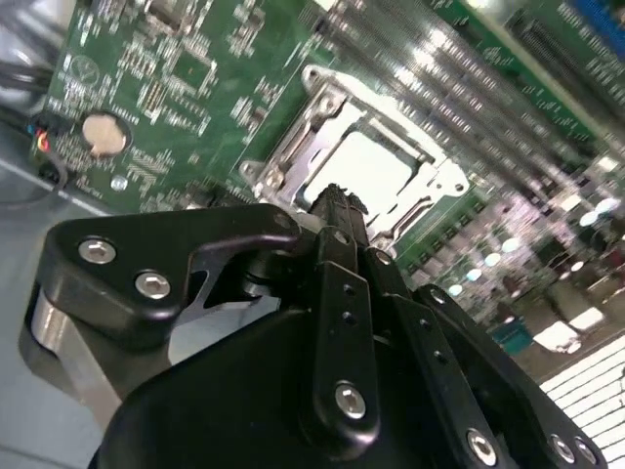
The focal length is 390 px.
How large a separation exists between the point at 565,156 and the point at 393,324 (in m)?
0.153

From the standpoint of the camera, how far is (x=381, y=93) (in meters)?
0.174

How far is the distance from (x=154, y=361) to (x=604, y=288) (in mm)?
246

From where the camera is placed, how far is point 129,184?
0.203m

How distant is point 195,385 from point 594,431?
0.228m

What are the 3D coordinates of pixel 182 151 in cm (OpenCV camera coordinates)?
(-6.4, -4.0, 19.3)

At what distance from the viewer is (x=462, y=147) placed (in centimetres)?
18.9

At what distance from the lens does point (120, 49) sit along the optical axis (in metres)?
0.168

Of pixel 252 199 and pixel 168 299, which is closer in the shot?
pixel 168 299

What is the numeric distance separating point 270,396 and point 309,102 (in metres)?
0.141

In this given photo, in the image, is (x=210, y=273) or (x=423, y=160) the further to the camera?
(x=423, y=160)

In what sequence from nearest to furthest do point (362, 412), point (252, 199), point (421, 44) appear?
point (362, 412) → point (421, 44) → point (252, 199)

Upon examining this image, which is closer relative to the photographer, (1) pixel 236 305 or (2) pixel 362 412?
(2) pixel 362 412

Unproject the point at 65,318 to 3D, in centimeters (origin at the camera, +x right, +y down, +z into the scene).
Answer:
(-4.3, 1.5, 6.8)

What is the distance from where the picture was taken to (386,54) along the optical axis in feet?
0.542

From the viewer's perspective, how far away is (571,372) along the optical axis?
0.220 m

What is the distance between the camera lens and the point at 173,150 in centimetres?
19.3

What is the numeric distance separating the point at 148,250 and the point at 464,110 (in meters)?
0.157

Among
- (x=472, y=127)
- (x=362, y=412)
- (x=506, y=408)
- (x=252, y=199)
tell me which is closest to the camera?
(x=362, y=412)

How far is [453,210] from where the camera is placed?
209 millimetres

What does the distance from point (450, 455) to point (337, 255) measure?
2.27 inches

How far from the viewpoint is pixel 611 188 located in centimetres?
20.0

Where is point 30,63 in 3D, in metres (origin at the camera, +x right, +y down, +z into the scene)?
(-0.135, -0.082, 0.185)
